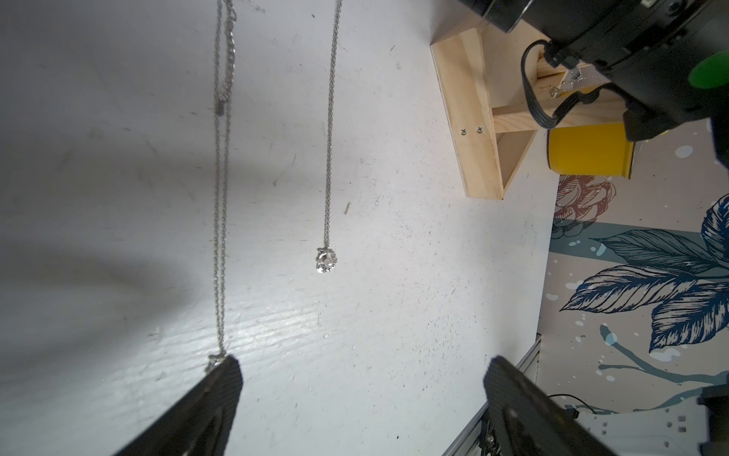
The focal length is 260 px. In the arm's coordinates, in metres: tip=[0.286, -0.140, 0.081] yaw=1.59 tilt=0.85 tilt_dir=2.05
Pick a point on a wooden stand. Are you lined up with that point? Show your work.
Wooden stand: at (477, 54)
Spot straight below the gripper: (275, 308)
Offset right in the image ≈ 0.149 m
Offset up in the image ≈ 0.156 m
Image right, in the arm's axes = (cos(yaw), sin(yaw)) = (cos(1.59), sin(1.59)) = (-0.019, 1.000)
Image up, in the arm's axes = (-sin(yaw), cos(yaw)) = (-1.000, -0.019)
Move = offset right × image right + offset up × image up = 0.149 × (-0.019, 1.000) + 0.156 × (-1.000, -0.019) = (-0.159, 0.146) m
Target = tip + move = (0.286, -0.140) + (-0.159, 0.146) = (0.127, 0.006) m
Length of the move = √((-0.159)² + 0.146²) = 0.216 m
Lined up (within 0.02 m)? 0.216 ≥ 0.02, so no
